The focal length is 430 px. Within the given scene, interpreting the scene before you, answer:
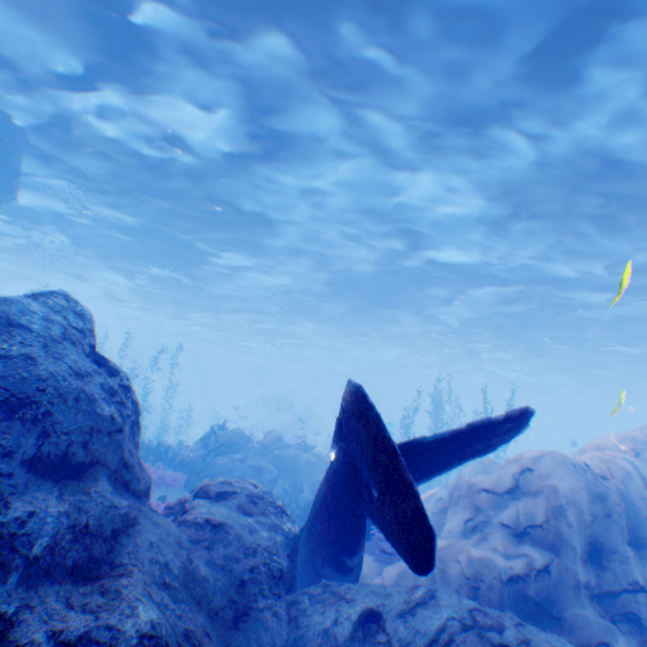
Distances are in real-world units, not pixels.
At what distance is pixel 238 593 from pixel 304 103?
12.2 m

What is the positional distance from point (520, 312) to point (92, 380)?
2582 centimetres

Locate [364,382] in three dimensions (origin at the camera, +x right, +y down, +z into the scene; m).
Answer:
(6.92, 10.24, 72.17)

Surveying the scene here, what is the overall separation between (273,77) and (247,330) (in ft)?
113

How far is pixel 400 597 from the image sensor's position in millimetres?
6004

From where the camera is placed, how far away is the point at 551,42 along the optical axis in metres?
9.73

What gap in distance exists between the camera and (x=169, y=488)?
47.3 feet

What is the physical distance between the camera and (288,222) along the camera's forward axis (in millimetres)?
20024

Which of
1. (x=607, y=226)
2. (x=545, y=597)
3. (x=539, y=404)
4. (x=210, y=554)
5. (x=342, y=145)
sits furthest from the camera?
(x=539, y=404)

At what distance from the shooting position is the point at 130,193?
1997cm

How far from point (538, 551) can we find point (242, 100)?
44.1 ft

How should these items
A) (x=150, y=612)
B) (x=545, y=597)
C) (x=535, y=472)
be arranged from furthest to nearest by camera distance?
(x=535, y=472) → (x=545, y=597) → (x=150, y=612)

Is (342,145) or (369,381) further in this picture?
(369,381)

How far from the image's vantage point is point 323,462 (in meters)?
19.0

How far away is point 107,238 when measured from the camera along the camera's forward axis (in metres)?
25.9

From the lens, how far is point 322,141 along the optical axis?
14223 millimetres

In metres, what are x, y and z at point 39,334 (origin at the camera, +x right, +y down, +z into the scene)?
(-3.37, 0.15, 5.23)

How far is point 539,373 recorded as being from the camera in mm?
42558

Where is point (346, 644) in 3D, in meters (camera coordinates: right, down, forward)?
(0.31, 4.31, 5.48)

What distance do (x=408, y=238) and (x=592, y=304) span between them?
1180 centimetres

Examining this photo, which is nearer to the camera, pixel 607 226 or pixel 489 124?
pixel 489 124

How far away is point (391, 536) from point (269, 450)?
1524 centimetres

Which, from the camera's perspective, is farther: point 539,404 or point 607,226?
point 539,404
